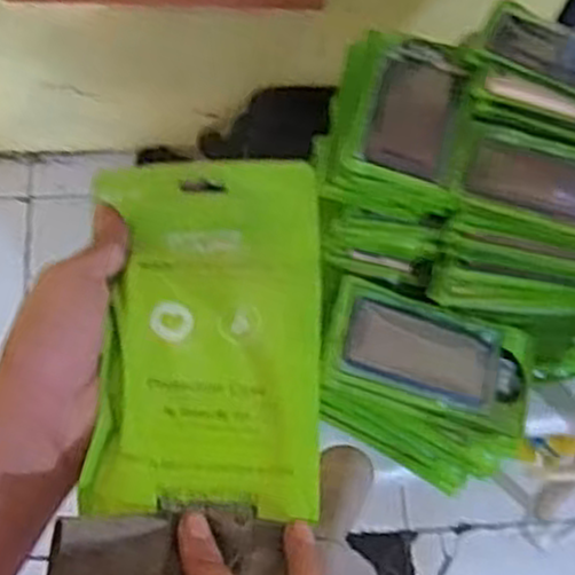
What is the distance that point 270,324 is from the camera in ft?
1.358

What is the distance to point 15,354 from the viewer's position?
0.368 m

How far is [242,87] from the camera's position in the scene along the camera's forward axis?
1402mm

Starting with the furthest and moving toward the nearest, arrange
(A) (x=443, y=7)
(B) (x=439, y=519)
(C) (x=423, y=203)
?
1. (B) (x=439, y=519)
2. (A) (x=443, y=7)
3. (C) (x=423, y=203)

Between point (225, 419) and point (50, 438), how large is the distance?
0.075 m

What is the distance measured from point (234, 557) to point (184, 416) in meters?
0.063

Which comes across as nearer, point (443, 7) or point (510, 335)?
point (510, 335)

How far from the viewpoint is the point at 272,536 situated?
369mm

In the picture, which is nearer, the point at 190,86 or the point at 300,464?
the point at 300,464

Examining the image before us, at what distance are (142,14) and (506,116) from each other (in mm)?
637

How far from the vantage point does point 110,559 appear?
0.350 m

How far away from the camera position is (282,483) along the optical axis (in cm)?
38.6

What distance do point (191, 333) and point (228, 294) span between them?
0.087 ft

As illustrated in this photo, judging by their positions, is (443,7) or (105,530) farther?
(443,7)

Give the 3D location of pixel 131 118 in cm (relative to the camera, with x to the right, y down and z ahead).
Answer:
(-26.0, -28.1, 145.5)

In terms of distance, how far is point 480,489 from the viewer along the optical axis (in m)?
1.407

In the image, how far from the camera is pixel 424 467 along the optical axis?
0.946 metres

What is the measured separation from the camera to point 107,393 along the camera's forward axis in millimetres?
379

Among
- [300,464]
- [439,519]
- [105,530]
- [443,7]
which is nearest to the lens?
[105,530]

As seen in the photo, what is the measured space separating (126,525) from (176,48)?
110.7 cm

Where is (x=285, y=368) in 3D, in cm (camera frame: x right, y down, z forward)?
(-0.1, 3.7, 40.7)

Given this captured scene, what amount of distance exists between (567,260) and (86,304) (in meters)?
0.566

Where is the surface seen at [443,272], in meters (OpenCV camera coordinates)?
(0.160, -0.016, 0.909)
